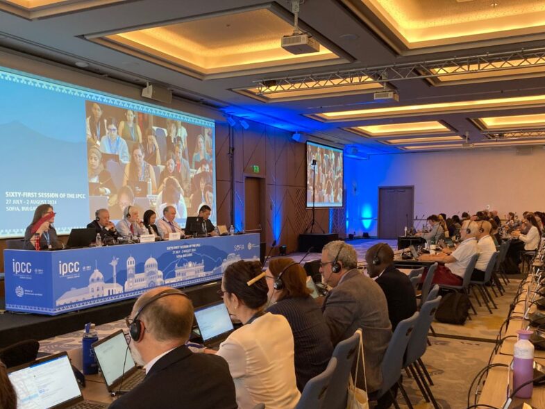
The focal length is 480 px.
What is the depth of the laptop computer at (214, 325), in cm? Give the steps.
Edge pixels: (200, 308), (217, 348)
Real size ≈ 25.8 cm
Size in the image = √((217 − 200)² + (348 − 308)²) = 43 px
Depth = focal length × real size / size in the image = 480 × 25.8 / 43 = 288.0 cm
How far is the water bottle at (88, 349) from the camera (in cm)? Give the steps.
Edge pixels: (90, 322), (90, 374)
Real size ≈ 24.3 cm
Size in the image = 374 − 322 = 52 px
Depth = focal length × real size / size in the image = 480 × 24.3 / 52 = 224.3 cm
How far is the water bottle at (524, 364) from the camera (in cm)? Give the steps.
Edge pixels: (523, 329), (522, 399)
Real size ≈ 26.8 cm
Size in the image = √((523 − 522)² + (399 − 329)²) = 70 px
Depth = focal length × real size / size in the image = 480 × 26.8 / 70 = 183.8 cm
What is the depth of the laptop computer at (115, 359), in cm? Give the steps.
Edge pixels: (106, 336), (129, 390)
Real size ≈ 26.1 cm
Size in the image = √((129 − 106)² + (390 − 336)²) = 59 px
Depth = focal length × real size / size in the image = 480 × 26.1 / 59 = 212.3 cm
